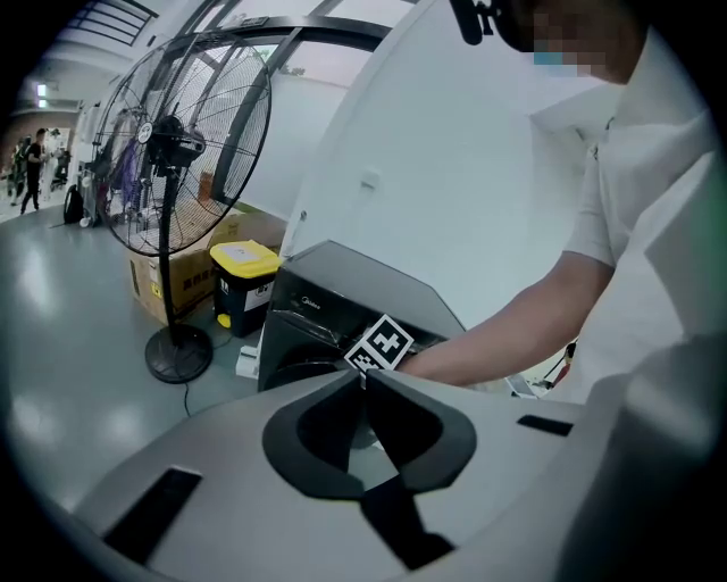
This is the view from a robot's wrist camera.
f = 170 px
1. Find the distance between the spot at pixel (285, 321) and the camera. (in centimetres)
41.3 cm.
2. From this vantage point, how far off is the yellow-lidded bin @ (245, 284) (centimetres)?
83.3 cm.
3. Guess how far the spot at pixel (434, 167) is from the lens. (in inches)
33.6 in.
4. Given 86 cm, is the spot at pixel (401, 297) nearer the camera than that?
Yes.
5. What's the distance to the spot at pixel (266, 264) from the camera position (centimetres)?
92.0 cm.
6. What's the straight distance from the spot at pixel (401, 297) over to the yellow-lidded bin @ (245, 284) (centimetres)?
82.2 cm.
